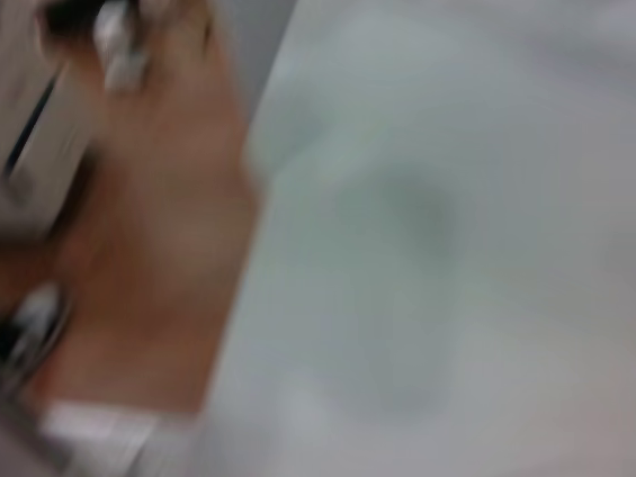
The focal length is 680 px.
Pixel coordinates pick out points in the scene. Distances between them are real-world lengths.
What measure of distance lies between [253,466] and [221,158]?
0.928 m

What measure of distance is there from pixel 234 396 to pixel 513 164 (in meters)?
0.203

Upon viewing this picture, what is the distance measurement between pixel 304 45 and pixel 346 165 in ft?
0.384

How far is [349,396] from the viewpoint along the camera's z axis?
1.027 feet

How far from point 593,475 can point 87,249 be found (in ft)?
3.037

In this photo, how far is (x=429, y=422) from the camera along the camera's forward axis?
303mm

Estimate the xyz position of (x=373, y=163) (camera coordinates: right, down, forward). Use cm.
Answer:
(3.2, -4.4, 39.6)

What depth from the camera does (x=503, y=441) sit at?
0.296 meters

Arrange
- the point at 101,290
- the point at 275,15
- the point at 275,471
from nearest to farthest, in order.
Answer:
the point at 275,471 < the point at 275,15 < the point at 101,290

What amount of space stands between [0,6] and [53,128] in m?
0.201

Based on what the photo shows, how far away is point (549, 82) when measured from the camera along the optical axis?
16.96 inches

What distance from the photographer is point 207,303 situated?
99.3cm

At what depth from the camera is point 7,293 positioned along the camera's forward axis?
1.036m

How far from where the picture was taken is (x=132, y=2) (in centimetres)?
151.4

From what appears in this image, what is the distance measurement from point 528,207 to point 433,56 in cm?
13.8

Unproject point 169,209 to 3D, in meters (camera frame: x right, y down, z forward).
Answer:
(-0.241, -0.047, 1.114)

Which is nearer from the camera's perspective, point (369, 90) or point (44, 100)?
point (369, 90)

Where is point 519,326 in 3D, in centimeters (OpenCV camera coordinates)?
(9.7, 4.2, 32.6)

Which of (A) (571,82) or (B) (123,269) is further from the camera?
(B) (123,269)

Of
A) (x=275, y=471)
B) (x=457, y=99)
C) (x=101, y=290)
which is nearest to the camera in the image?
(x=275, y=471)

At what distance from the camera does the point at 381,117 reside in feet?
1.376

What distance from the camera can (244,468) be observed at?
29.7cm
